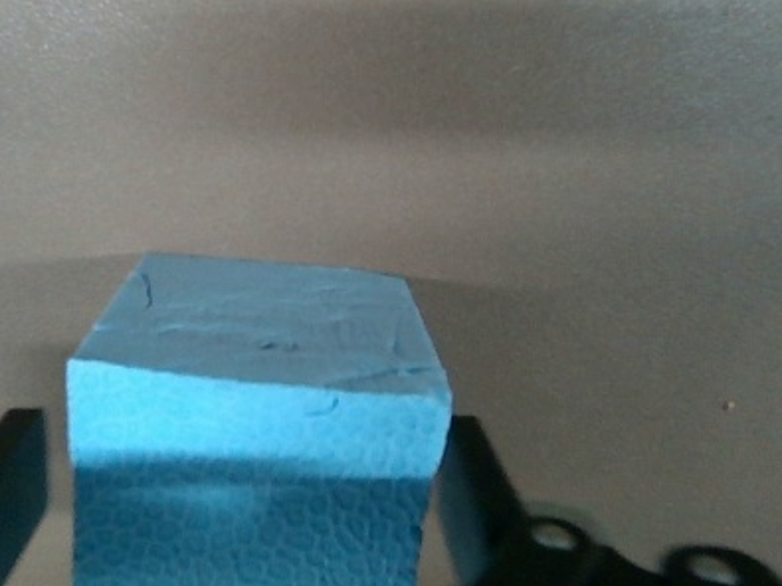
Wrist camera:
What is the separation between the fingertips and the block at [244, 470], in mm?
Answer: Around 52 millimetres.
